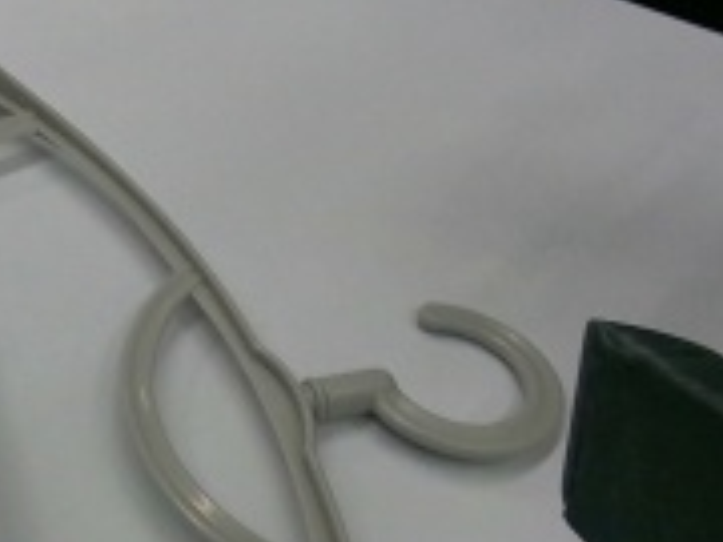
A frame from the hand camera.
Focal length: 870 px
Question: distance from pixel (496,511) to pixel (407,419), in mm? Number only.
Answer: 35

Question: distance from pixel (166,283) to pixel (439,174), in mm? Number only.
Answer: 138

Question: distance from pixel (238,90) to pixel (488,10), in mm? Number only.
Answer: 171

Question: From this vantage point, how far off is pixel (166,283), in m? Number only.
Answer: 0.281

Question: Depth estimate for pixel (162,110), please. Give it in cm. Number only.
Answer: 37.1

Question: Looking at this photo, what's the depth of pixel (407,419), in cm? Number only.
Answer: 26.0

